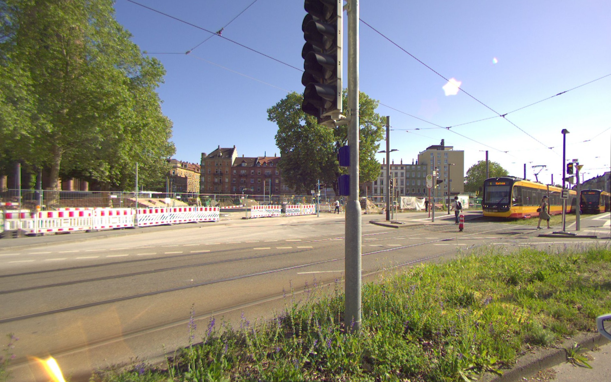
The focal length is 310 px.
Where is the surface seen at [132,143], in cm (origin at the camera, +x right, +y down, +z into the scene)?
(-1633, -447, 2920)

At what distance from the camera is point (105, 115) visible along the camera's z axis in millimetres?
23890

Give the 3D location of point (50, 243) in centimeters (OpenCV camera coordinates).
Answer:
(-876, 164, 1067)

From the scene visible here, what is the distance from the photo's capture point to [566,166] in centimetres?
1702

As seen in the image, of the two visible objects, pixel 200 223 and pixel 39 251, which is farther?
pixel 200 223

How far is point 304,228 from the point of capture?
15.4 meters

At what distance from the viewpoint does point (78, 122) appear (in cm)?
2345

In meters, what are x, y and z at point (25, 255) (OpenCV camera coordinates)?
(-7.49, 1.58, 8.30)

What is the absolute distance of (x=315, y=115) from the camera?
3.24m

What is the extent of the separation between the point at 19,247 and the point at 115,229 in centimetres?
526

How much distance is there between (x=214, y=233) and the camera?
13.5m

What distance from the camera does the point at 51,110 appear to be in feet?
77.2

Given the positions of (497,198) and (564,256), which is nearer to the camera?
(564,256)

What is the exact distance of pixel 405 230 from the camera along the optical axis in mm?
14748

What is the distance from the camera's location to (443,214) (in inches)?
1045

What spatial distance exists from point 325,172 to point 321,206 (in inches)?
482

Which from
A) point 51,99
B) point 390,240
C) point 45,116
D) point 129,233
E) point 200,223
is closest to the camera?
point 390,240

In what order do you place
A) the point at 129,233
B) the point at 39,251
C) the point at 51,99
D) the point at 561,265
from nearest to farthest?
1. the point at 561,265
2. the point at 39,251
3. the point at 129,233
4. the point at 51,99

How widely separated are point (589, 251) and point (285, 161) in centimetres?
4866

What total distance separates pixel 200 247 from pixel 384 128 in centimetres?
1686

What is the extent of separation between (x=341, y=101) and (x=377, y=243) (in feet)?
27.0

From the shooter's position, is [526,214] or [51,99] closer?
[51,99]

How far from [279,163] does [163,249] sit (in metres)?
49.1
